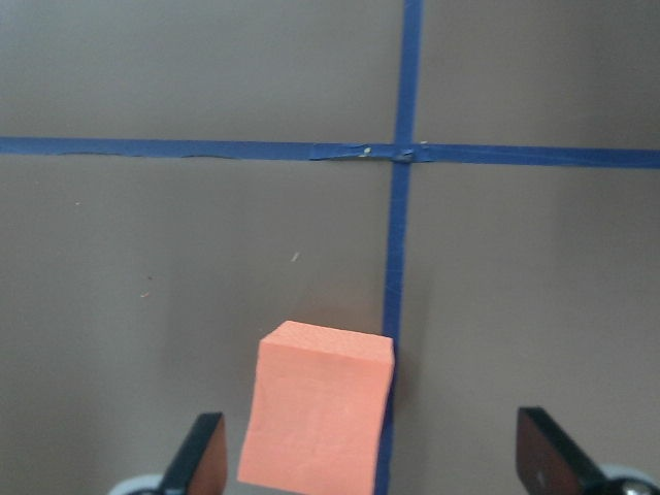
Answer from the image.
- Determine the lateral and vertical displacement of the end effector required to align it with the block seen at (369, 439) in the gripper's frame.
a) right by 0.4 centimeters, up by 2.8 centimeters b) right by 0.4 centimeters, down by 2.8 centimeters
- b
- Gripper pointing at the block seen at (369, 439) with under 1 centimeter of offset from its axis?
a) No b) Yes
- a
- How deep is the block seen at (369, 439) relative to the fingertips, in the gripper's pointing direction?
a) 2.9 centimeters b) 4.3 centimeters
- b
